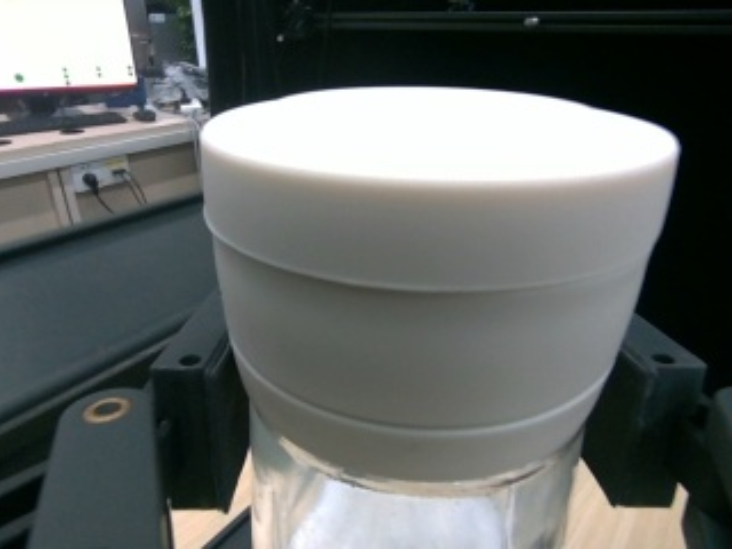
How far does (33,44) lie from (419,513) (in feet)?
6.662

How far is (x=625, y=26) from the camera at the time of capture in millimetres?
944

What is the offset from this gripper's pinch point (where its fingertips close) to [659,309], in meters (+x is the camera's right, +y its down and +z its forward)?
(0.610, 0.067, 0.929)

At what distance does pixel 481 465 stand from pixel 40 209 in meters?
1.651

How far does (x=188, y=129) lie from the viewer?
66.75 inches

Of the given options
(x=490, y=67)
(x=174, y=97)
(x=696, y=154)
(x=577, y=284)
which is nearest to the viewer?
(x=577, y=284)

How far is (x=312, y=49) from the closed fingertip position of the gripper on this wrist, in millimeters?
1399

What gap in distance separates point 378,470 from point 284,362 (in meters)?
0.019

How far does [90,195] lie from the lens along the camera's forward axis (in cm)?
150.6

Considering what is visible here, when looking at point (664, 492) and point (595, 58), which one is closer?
point (664, 492)

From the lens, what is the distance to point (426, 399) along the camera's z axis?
0.058 m

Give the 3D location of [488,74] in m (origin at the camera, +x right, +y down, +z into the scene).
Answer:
(0.279, -0.456, 1.130)

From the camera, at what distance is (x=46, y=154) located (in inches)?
53.62

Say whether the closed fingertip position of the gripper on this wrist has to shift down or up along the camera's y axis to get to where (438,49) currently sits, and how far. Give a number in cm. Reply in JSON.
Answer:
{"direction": "up", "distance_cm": 54.7}

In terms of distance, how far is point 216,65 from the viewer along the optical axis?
1316mm

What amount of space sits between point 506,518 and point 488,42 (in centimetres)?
120.5

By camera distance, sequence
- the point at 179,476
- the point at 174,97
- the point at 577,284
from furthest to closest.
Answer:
the point at 174,97 > the point at 179,476 > the point at 577,284

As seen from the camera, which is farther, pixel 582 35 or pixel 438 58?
pixel 438 58

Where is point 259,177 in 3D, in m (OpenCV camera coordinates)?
(-0.011, -0.010, 0.052)

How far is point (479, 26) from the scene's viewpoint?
1102mm

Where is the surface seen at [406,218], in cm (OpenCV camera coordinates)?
(0.4, -0.6, 4.9)

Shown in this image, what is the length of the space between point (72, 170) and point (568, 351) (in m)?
1.667

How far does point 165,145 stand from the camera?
1.636 m

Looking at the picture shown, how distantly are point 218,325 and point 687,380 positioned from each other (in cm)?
7.5

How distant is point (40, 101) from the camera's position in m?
1.659

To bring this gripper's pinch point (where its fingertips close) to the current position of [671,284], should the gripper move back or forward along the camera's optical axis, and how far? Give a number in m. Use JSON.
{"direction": "forward", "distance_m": 0.900}

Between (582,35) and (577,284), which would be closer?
(577,284)
